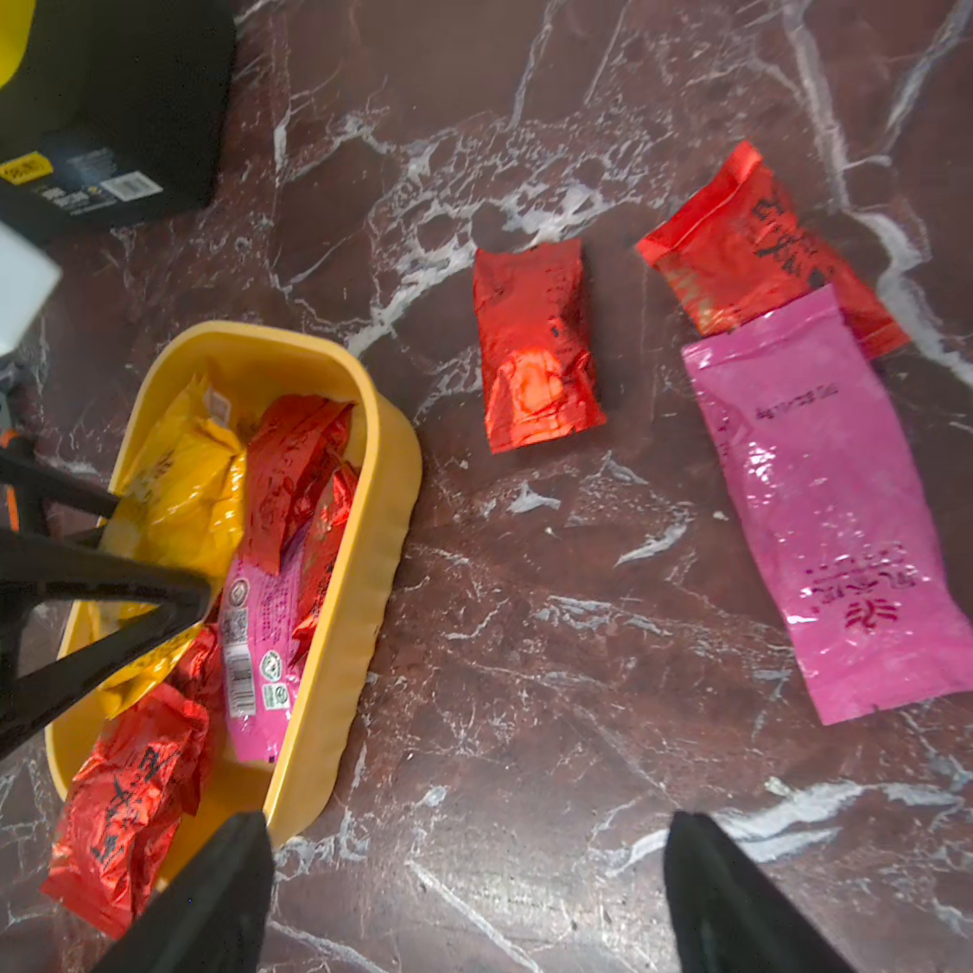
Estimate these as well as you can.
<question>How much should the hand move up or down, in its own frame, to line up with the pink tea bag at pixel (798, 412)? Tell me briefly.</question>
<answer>A correction of 0.024 metres up.</answer>
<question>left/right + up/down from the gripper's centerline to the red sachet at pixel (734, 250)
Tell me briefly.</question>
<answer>Move 0.106 metres to the right and 0.070 metres up.</answer>
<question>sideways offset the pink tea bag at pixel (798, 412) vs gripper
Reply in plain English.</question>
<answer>For the pink tea bag at pixel (798, 412): 0.117 metres to the right.</answer>
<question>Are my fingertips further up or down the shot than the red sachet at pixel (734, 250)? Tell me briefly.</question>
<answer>The fingertips are further down in the shot.</answer>
